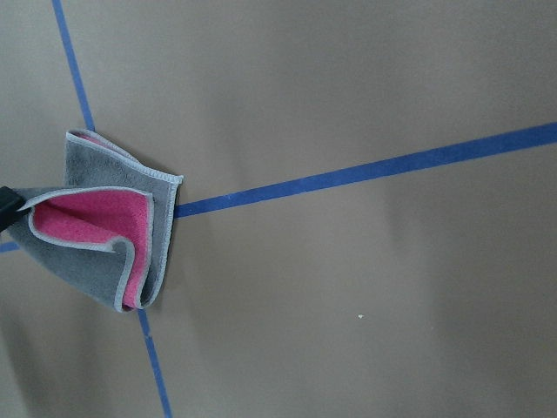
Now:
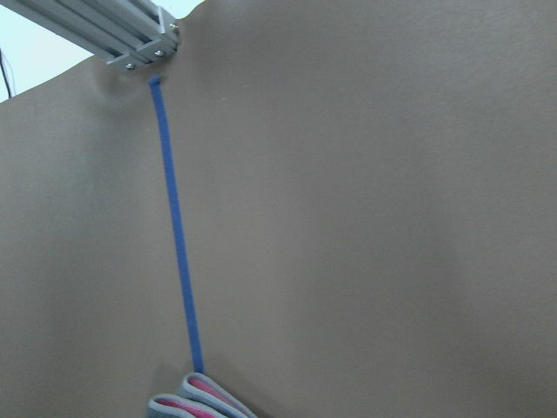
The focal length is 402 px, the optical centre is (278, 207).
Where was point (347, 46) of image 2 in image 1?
out of view
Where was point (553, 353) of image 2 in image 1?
[395, 32]
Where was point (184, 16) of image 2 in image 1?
out of view
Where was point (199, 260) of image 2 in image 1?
[74, 14]
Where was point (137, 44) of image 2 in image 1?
out of view
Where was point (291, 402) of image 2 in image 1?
[164, 142]
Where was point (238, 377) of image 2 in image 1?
[119, 127]
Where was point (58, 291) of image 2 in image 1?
out of view
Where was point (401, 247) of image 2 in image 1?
out of view
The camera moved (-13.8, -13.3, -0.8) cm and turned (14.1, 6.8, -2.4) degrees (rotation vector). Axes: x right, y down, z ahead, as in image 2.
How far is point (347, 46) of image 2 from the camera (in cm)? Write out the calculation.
Same point in image 1: out of view, so can't triangulate
Depth: about 31.6 cm
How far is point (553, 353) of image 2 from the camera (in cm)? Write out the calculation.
Same point in image 1: (395, 32)
Lens distortion: small
Without the rotation = (395, 32) rotated by (-14.1, -6.8, 2.4) degrees = (343, 147)
Disparity in x = 343 - 553 = -210 px
Pixels from centre = 343 - 278 = 65 px
Depth = (focal length * move right - pixels from centre * move ahead) / disparity = (402 * (-13.8) - 65 * (-0.8)) / (-210) = (-5547.6 - (-52)) / (-210) = -5495.6 / (-210) = 26.2 cm
